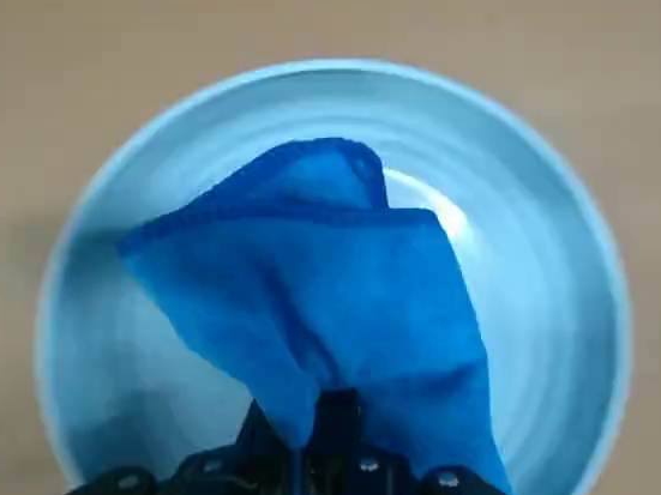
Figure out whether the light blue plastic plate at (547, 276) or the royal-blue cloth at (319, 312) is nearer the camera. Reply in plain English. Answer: The royal-blue cloth sits closer.
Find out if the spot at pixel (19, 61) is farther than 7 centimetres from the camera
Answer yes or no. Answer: Yes.
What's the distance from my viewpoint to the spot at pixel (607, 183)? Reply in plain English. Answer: That's 17.9 centimetres.
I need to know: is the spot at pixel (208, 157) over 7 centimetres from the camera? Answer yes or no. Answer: Yes.
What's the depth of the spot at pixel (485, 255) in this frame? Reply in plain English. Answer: Approximately 17.4 centimetres.
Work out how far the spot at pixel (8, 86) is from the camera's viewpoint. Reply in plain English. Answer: The camera is 17.0 centimetres from the spot at pixel (8, 86).
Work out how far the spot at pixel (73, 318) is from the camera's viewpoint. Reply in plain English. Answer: That's 15.5 centimetres.
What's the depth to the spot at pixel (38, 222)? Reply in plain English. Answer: It's about 17.3 centimetres away.
